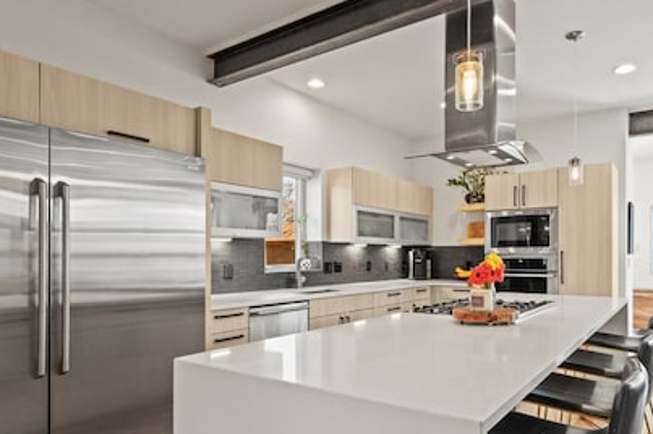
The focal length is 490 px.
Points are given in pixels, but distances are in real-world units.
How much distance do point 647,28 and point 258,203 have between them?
10.0 ft

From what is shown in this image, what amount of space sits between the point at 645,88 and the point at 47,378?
5170 millimetres

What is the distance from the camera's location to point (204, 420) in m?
1.47

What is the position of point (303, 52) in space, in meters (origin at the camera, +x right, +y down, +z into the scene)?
(-0.14, -1.08, 3.39)

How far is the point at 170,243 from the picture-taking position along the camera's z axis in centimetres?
283

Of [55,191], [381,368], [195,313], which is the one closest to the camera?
[381,368]

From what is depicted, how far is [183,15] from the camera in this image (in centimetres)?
340

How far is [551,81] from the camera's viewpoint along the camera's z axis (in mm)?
4415

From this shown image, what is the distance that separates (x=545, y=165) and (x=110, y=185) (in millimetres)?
4674

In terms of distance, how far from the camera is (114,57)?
337cm

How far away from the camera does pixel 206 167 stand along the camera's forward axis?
3097 mm

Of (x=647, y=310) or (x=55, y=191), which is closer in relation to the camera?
(x=55, y=191)

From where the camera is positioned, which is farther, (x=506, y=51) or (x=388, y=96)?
(x=388, y=96)

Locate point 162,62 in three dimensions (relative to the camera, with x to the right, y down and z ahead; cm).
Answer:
(-113, -106, 365)

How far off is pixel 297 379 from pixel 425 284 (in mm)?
4348

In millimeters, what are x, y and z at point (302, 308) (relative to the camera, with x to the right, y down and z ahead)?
(-174, 700, 3681)

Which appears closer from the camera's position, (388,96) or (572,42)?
(572,42)

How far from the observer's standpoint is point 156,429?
272 cm

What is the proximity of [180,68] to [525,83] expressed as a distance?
299 centimetres

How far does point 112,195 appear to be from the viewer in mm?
2596

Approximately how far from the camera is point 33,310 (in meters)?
2.27

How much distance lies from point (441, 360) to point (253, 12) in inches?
105

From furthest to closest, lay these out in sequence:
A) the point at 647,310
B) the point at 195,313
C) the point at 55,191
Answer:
the point at 647,310, the point at 195,313, the point at 55,191
